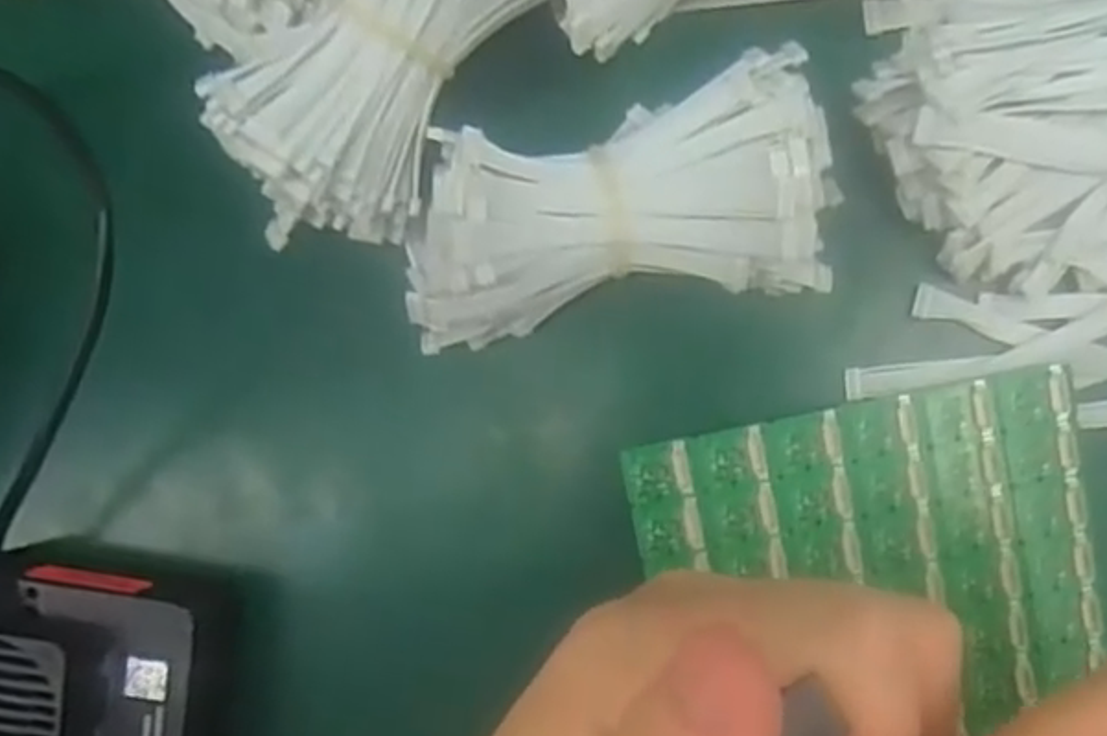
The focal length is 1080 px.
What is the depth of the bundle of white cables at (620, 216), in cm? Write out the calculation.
Edges: (406, 246), (832, 178)
Physical size ~ 10.9 cm
Apparent size = sqrt((832 - 406)**2 + (246 - 178)**2) = 431 px
Distance = focal length * physical size / apparent size = 1080 * 10.9 / 431 = 27.3 cm
